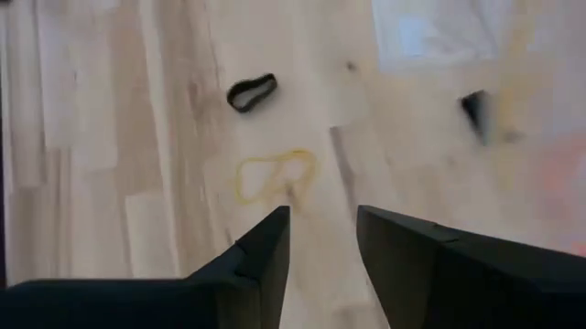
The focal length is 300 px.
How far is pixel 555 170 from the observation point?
26.2cm

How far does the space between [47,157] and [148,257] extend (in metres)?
0.169

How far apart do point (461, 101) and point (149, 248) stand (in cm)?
33.7

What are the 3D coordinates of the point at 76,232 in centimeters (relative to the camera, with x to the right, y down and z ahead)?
(-22.9, 7.0, 30.9)

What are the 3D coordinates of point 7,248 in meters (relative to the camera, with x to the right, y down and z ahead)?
(-0.307, 0.088, 0.315)

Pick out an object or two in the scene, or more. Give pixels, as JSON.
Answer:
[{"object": "thin yellow rubber band", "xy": [274, 175]}]

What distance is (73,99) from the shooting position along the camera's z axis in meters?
0.339

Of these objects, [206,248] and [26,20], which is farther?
[26,20]

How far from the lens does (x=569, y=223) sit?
25.3 centimetres

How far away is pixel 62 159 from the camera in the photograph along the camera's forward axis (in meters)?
0.326

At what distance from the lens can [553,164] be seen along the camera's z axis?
0.862 ft

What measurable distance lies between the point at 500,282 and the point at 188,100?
0.324 meters

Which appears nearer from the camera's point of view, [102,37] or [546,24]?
[546,24]

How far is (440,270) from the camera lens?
61mm

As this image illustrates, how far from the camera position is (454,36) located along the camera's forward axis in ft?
0.969

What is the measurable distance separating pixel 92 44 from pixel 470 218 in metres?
0.449

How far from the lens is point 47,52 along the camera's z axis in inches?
13.97
